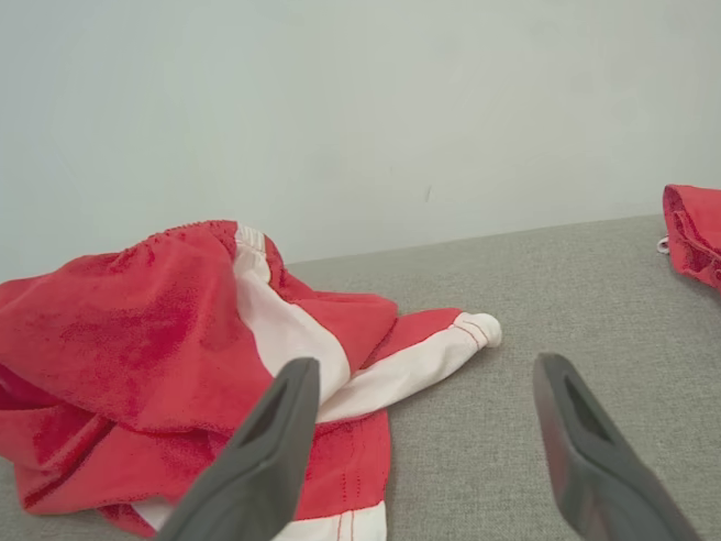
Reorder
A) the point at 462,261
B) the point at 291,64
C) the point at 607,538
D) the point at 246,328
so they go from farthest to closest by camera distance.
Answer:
the point at 291,64
the point at 462,261
the point at 246,328
the point at 607,538

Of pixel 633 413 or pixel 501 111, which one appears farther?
pixel 501 111

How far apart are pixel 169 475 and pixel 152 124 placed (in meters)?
0.517

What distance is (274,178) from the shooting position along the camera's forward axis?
0.641 m

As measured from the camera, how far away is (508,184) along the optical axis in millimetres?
574

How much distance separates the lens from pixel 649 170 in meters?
0.529

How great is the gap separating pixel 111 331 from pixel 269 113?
1.355 ft

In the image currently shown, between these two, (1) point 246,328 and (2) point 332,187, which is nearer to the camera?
(1) point 246,328

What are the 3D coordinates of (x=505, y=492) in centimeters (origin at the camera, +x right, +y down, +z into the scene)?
(5.4, 8.4, 19.0)

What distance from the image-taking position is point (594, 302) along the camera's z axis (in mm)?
287

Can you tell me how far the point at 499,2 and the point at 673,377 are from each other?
0.415m

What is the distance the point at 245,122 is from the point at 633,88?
395mm

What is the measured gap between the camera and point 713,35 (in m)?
0.474

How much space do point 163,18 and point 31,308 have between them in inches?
17.53

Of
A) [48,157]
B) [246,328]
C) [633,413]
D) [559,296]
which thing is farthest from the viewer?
[48,157]

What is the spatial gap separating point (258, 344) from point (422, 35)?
402 millimetres

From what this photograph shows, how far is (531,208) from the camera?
1.887 feet

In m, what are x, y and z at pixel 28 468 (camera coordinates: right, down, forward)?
(-0.157, 0.094, 0.265)

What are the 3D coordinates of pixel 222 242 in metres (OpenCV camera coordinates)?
(-0.066, -0.013, 0.282)

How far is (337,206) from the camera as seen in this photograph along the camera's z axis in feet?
2.079

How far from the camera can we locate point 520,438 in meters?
0.211

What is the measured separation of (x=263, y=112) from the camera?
2.019ft

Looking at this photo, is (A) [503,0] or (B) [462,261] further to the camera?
(A) [503,0]
